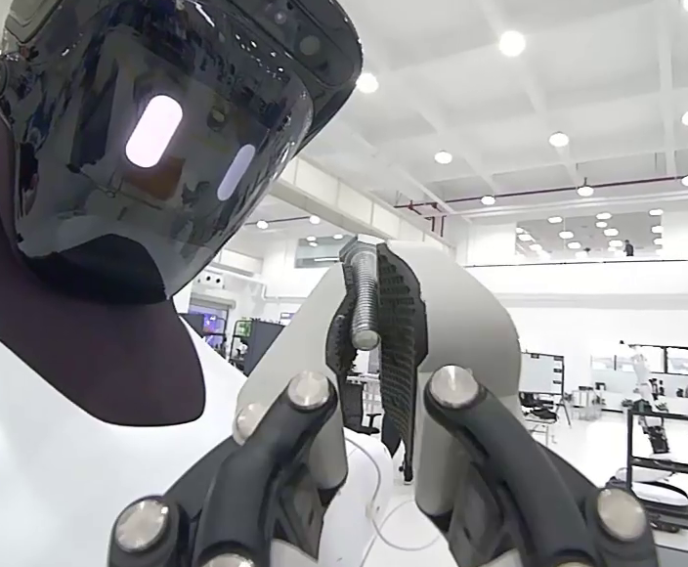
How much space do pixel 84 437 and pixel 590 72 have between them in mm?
5330

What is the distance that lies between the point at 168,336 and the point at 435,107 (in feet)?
17.753

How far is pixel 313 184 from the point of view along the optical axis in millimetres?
6462

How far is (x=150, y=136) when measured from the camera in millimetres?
254

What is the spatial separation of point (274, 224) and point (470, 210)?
294.9cm

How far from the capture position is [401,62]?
4.676 metres

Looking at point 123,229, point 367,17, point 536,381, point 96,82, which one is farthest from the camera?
point 536,381

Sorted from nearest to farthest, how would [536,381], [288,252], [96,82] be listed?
1. [96,82]
2. [536,381]
3. [288,252]

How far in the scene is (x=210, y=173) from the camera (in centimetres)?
27.7

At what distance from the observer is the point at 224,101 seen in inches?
10.19

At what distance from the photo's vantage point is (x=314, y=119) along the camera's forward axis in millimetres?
306

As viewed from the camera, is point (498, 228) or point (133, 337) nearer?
point (133, 337)

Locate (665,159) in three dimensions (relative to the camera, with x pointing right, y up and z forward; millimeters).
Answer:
(4143, 1617, 5578)

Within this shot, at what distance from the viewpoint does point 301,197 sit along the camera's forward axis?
21.270 feet

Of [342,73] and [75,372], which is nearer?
[75,372]

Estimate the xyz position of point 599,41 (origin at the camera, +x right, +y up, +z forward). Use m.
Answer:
(2.311, 2.236, 3.981)

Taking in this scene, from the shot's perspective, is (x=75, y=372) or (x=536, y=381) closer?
(x=75, y=372)

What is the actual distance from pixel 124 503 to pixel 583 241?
726.6 centimetres

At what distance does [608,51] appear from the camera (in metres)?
4.067

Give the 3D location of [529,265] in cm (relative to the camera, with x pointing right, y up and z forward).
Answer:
(263.2, 24.8, 663.0)

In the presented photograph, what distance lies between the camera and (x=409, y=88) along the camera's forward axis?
499.9 cm

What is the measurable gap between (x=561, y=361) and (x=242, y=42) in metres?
6.535

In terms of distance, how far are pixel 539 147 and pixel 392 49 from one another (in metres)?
2.359
